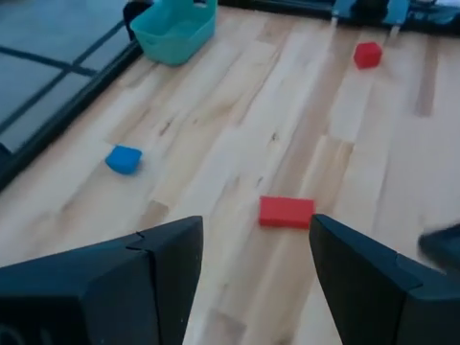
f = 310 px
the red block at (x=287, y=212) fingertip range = 242 millimeters
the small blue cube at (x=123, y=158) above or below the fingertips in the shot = above
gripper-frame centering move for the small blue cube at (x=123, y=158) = left by 146 millimeters and down by 61 millimeters
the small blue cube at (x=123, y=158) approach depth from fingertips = 289 millimeters
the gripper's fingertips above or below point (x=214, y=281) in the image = above
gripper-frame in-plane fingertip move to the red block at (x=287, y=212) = right by 55 millimeters and down by 100 millimeters
